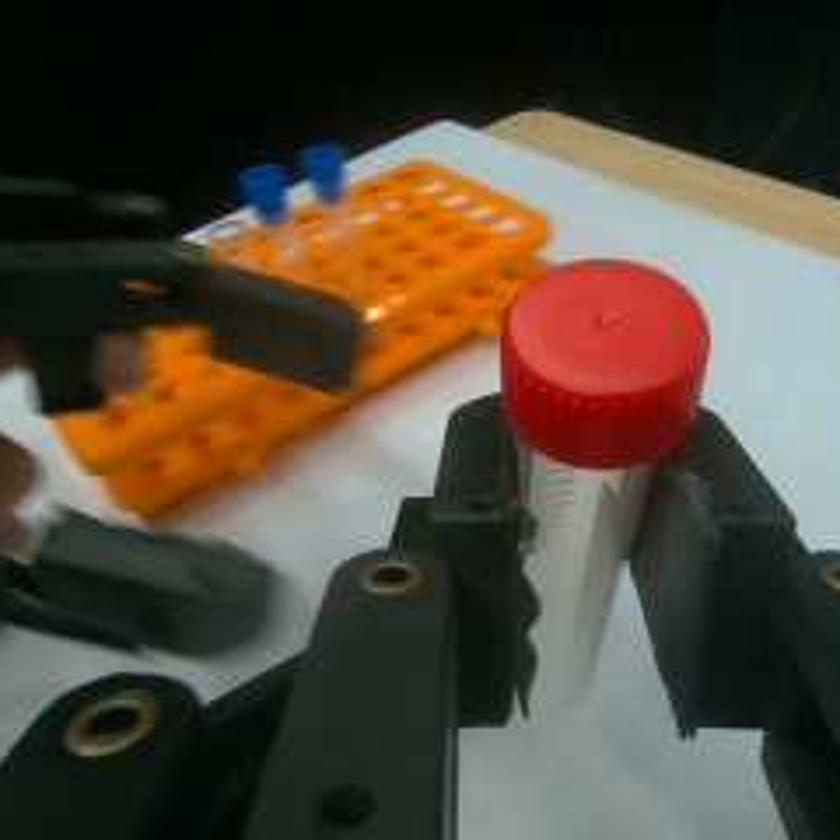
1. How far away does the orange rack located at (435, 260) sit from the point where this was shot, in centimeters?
37.3 cm
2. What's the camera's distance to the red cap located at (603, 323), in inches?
3.1 in
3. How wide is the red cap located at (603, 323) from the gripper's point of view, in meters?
0.020 m
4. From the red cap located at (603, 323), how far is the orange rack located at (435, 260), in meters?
0.305 m
